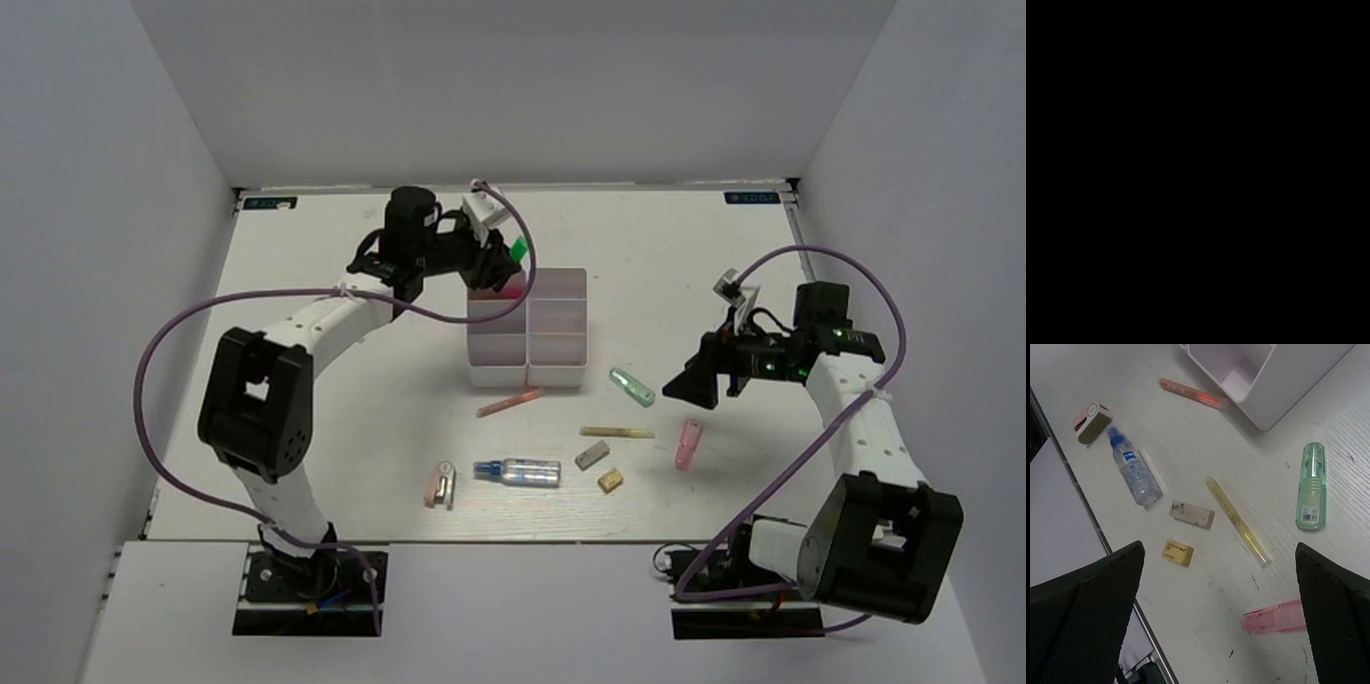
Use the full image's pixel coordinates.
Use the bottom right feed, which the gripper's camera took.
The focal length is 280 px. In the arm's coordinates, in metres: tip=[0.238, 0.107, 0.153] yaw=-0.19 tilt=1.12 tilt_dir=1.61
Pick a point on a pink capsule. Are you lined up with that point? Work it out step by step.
Pink capsule: pixel (1276, 619)
Spot straight below the gripper: (1285, 558)
Offset right in the picture ~ -0.007 m
Offset up in the picture ~ -0.057 m
Picture right, in the arm's axes = (cos(yaw), sin(yaw)) = (cos(-0.19), sin(-0.19)) = (0.982, -0.189)
Picture up, in the arm's axes = (-sin(yaw), cos(yaw)) = (0.189, 0.982)
Move = offset right * picture right + offset up * picture up = -0.007 * (0.982, -0.189) + (-0.057) * (0.189, 0.982) = (-0.018, -0.055) m
Target = tip + move = (0.238, 0.107) + (-0.018, -0.055) = (0.220, 0.052) m
Length of the move = sqrt((-0.018)**2 + (-0.055)**2) = 0.058 m
Lined up (within 0.02 m)? 0.058 >= 0.02, so no
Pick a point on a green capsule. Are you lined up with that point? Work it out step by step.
Green capsule: pixel (1312, 485)
Spot straight below the gripper: (1285, 558)
Offset right in the picture ~ 0.032 m
Offset up in the picture ~ 0.067 m
Picture right, in the arm's axes = (cos(yaw), sin(yaw)) = (cos(-0.19), sin(-0.19)) = (0.982, -0.189)
Picture up, in the arm's axes = (-sin(yaw), cos(yaw)) = (0.189, 0.982)
Move = offset right * picture right + offset up * picture up = 0.032 * (0.982, -0.189) + 0.067 * (0.189, 0.982) = (0.044, 0.060) m
Target = tip + move = (0.238, 0.107) + (0.044, 0.060) = (0.282, 0.167) m
Length of the move = sqrt(0.044**2 + 0.060**2) = 0.074 m
Lined up (within 0.02 m)? 0.074 >= 0.02, so no
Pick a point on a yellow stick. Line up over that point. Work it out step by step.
Yellow stick: pixel (1237, 522)
Spot straight below the gripper: (1285, 558)
Offset right in the picture ~ -0.047 m
Offset up in the picture ~ 0.039 m
Picture right, in the arm's axes = (cos(yaw), sin(yaw)) = (cos(-0.19), sin(-0.19)) = (0.982, -0.189)
Picture up, in the arm's axes = (-sin(yaw), cos(yaw)) = (0.189, 0.982)
Move = offset right * picture right + offset up * picture up = -0.047 * (0.982, -0.189) + 0.039 * (0.189, 0.982) = (-0.039, 0.047) m
Target = tip + move = (0.238, 0.107) + (-0.039, 0.047) = (0.199, 0.154) m
Length of the move = sqrt((-0.039)**2 + 0.047**2) = 0.061 m
Already lined up (within 0.02 m)? 0.061 >= 0.02, so no
